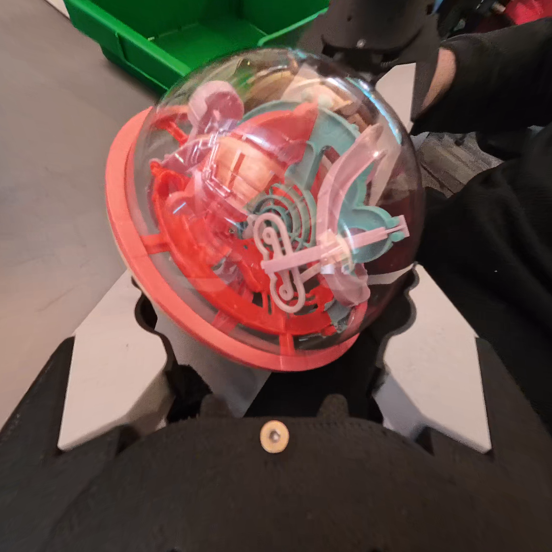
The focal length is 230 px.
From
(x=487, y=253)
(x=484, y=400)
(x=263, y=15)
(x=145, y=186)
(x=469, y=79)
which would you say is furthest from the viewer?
(x=263, y=15)

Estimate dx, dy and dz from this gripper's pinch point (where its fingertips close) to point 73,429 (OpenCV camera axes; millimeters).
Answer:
(-47, 51, -98)

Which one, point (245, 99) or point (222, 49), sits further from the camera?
point (222, 49)

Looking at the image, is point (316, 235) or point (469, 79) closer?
point (316, 235)

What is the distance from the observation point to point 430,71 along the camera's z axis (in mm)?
158

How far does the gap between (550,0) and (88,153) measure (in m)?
2.456

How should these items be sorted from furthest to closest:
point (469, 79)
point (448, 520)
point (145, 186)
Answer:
point (469, 79) → point (145, 186) → point (448, 520)

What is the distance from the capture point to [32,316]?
0.158 m

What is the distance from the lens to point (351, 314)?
10.0 centimetres

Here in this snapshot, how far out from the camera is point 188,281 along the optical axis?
8.4cm

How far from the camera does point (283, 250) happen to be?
8.9 cm

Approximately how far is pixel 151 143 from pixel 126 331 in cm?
7.1

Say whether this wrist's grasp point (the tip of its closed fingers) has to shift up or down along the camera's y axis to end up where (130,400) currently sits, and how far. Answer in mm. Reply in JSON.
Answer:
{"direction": "down", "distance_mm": 47}

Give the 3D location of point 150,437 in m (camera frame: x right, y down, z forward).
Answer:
(-0.026, 0.034, 0.049)

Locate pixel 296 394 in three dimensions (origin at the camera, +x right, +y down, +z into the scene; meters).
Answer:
(0.017, 0.094, 0.184)

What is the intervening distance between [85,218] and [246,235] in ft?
0.603

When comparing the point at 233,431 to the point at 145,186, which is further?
the point at 145,186

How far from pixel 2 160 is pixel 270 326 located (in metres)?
0.273

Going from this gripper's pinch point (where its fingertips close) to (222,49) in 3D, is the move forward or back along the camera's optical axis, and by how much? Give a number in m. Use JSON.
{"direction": "forward", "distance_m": 0.191}

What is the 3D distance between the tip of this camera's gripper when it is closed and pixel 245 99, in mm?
82

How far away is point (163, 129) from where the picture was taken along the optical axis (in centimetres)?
9.0

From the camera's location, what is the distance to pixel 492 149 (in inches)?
12.85

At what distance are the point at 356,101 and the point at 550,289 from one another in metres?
0.210

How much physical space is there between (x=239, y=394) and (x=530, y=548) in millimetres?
157

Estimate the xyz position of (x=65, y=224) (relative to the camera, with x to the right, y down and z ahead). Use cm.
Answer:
(-17.0, -4.1, 18.7)

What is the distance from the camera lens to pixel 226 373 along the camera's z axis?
6.96 inches

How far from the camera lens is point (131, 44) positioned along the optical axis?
8.82 inches
